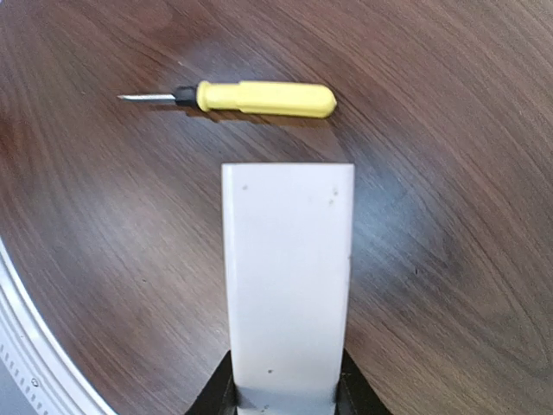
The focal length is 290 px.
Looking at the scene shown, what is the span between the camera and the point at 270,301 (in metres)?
0.064

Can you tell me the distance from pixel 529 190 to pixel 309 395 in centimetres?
19.3

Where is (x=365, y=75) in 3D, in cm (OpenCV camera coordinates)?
(5.4, -8.2, 16.9)

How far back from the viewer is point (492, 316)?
15.0 centimetres

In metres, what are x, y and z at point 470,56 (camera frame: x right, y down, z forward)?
(0.136, -0.106, 0.161)

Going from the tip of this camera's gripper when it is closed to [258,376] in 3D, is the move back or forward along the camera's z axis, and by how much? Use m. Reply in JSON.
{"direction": "back", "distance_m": 0.026}

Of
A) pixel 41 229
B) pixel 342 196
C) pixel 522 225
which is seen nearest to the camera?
pixel 342 196

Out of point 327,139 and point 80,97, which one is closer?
point 327,139

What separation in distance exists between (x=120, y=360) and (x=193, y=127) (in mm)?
182

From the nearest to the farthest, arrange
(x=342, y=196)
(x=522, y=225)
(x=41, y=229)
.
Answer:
(x=342, y=196) → (x=522, y=225) → (x=41, y=229)

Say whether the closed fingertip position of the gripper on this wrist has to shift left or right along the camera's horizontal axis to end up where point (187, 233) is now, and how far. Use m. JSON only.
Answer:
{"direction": "left", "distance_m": 0.060}

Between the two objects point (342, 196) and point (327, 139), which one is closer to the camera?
point (342, 196)

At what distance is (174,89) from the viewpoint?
0.185m

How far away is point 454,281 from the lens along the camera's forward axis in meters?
0.156

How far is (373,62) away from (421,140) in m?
0.059

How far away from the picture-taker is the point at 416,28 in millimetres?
166

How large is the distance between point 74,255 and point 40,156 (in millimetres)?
101

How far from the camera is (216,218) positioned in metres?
0.176

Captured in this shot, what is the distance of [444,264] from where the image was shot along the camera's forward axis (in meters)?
0.157

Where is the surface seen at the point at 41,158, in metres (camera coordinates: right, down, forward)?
(-0.215, -0.042, 0.200)

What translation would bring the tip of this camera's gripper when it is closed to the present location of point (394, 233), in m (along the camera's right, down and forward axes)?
(0.065, -0.038, 0.070)

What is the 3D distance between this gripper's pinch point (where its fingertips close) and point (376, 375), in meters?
0.104

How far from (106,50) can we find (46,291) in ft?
0.710

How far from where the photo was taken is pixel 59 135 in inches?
7.81

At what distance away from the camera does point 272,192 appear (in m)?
0.060

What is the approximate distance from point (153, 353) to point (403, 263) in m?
0.179

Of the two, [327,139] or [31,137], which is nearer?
[327,139]
